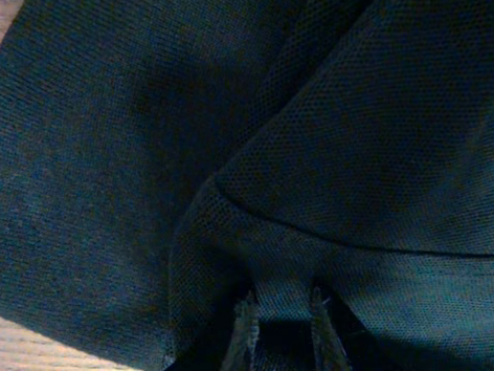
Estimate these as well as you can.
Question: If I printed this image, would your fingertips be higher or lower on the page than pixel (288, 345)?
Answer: higher

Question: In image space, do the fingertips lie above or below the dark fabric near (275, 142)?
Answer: below

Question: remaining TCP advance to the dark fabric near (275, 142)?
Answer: 1.1 centimetres

